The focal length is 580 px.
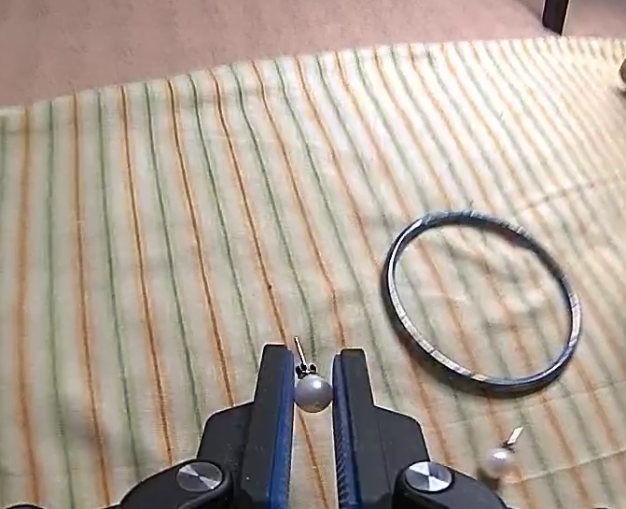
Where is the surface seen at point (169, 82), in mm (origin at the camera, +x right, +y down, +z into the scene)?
(-56, -66, 211)

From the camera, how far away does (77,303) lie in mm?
153

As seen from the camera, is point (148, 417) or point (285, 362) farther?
point (148, 417)

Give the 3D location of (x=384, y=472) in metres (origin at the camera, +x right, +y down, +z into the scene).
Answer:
(0.011, 0.035, 0.087)

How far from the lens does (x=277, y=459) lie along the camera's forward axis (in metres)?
0.09

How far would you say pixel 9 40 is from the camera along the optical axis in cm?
21.9

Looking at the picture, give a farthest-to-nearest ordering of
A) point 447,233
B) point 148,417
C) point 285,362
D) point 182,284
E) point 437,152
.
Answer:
point 437,152
point 447,233
point 182,284
point 148,417
point 285,362

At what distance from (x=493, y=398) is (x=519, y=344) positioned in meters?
0.02

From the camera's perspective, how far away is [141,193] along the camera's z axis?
0.590 feet

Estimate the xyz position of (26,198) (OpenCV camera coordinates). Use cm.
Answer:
(-9.3, -1.7, 17.0)

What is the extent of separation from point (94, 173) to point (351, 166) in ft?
0.29

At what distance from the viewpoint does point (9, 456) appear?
124mm

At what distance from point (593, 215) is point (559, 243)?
0.03m

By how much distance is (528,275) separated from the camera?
190 mm

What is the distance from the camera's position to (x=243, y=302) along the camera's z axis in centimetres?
16.5

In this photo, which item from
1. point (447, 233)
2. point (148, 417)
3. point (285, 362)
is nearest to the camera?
point (285, 362)

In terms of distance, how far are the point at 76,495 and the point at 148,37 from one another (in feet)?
0.63

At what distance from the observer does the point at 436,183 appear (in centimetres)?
20.9

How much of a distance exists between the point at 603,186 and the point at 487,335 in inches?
4.13

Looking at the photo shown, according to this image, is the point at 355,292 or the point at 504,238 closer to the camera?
the point at 355,292

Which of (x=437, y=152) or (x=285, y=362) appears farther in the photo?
(x=437, y=152)

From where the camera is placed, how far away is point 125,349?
148 millimetres

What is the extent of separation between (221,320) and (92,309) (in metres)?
0.04
